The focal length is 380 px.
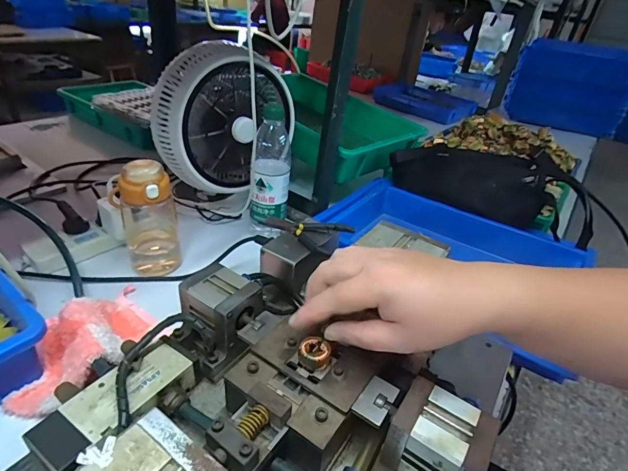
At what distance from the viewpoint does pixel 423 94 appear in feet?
5.44

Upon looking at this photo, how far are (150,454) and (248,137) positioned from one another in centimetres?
49.2

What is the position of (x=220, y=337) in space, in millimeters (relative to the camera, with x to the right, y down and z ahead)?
(-92, 101, 376)

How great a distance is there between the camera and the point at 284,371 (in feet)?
1.06

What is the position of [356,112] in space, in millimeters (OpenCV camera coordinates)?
(104, -301, 933)

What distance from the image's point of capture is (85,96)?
1.04 m

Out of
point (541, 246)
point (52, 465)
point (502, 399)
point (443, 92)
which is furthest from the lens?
point (443, 92)

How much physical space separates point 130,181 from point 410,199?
0.49 m

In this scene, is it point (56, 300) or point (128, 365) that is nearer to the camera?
point (128, 365)

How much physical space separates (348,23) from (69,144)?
85.3 cm

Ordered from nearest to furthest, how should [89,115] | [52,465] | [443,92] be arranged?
1. [52,465]
2. [89,115]
3. [443,92]

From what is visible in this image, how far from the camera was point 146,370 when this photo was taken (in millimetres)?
343

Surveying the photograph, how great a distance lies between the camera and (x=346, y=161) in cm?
70.2

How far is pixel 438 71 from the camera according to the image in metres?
2.33

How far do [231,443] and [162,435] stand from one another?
0.05 meters

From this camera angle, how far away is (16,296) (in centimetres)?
39.7

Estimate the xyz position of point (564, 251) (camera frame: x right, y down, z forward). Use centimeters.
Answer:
(40.6, 2.5, 61.9)

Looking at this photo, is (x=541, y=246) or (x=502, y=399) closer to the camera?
(x=502, y=399)

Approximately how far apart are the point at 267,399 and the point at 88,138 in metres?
1.05

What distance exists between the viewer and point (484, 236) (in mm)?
677

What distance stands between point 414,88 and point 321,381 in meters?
1.62

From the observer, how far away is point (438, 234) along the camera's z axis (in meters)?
0.73

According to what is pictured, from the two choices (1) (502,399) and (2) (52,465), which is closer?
(2) (52,465)
